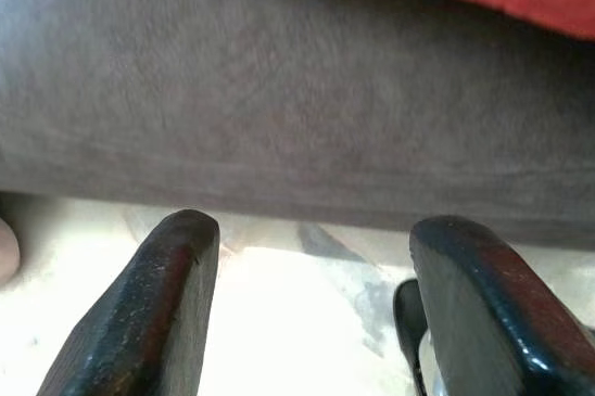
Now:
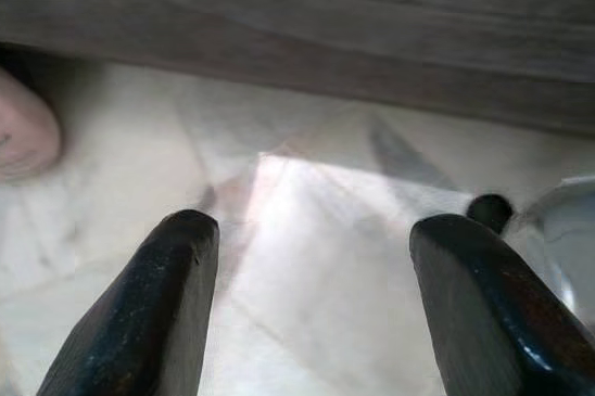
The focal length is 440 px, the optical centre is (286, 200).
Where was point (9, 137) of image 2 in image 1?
out of view
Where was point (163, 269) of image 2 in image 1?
on the gripper
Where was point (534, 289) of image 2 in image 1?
on the gripper
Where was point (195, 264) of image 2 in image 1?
on the gripper
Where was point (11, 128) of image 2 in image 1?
out of view
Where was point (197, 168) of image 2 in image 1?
hidden
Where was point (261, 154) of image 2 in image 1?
hidden
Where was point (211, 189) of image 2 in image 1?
hidden
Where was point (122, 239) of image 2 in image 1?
hidden
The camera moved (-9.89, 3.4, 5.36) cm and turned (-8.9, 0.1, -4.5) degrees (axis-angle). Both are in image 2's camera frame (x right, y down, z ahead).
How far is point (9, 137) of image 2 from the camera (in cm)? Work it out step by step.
Same point in image 1: out of view, so can't triangulate
Estimated depth ≈ 56.9 cm
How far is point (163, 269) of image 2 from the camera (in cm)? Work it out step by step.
Same point in image 1: it moves with the camera, so can't triangulate
Estimated depth ≈ 6.9 cm
